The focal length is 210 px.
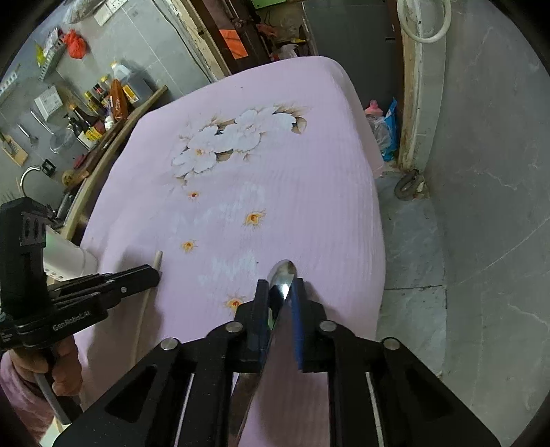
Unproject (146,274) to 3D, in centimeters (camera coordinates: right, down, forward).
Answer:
(-11.3, 3.8, 15.7)

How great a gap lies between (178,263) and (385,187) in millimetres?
1017

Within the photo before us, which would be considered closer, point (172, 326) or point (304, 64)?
point (172, 326)

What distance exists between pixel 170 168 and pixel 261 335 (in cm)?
25.7

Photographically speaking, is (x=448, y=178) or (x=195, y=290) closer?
(x=195, y=290)

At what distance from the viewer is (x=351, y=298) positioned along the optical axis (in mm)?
117

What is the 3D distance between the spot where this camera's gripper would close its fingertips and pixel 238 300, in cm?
2.8

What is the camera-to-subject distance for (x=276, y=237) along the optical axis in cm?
14.7

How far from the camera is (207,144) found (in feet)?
0.809

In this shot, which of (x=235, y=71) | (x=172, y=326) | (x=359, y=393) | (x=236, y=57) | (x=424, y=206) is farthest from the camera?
(x=236, y=57)

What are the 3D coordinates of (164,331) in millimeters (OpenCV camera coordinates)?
(-91, 82, 141)

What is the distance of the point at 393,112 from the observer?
31.84 inches

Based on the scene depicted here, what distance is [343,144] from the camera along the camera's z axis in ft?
0.567

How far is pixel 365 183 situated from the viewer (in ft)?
0.509

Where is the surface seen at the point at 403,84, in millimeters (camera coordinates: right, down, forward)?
(499, -576, 563)

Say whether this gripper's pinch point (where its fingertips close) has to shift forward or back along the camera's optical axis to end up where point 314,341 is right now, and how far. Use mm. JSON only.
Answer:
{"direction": "back", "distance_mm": 57}

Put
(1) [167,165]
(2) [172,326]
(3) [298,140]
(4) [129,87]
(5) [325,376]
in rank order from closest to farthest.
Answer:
1. (5) [325,376]
2. (2) [172,326]
3. (3) [298,140]
4. (1) [167,165]
5. (4) [129,87]

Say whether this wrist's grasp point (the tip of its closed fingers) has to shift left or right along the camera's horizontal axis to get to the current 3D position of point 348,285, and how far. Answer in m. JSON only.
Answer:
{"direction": "right", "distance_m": 0.043}

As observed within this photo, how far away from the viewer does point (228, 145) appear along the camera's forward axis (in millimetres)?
227

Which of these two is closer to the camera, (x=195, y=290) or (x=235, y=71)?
(x=195, y=290)

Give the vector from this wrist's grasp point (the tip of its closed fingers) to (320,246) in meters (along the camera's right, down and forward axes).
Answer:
(0.028, -0.027, 0.006)

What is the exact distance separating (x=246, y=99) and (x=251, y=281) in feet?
0.887

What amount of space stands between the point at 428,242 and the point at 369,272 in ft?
2.811

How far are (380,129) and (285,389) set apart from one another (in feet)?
3.643

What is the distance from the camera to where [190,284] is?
0.153 metres

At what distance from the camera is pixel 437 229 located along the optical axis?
0.742 meters

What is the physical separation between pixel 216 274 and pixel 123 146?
26.53 inches
